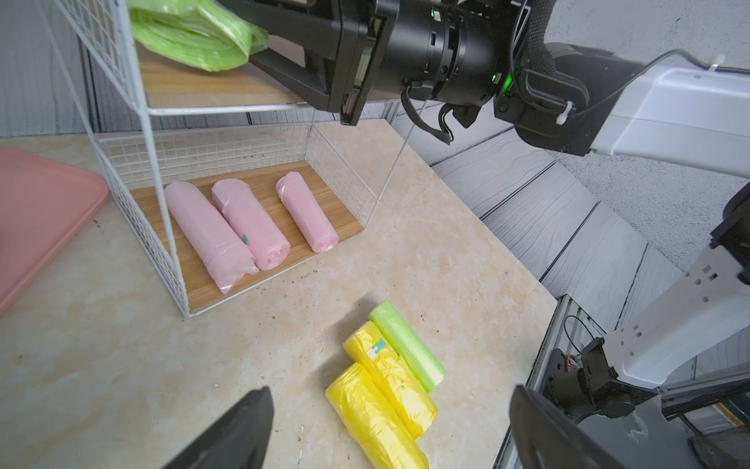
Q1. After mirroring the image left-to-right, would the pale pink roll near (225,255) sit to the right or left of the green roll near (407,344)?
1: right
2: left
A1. 1: right

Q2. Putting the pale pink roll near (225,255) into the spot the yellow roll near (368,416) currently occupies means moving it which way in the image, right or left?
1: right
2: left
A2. 1: right

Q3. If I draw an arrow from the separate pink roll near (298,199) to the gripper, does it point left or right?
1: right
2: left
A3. 1: right

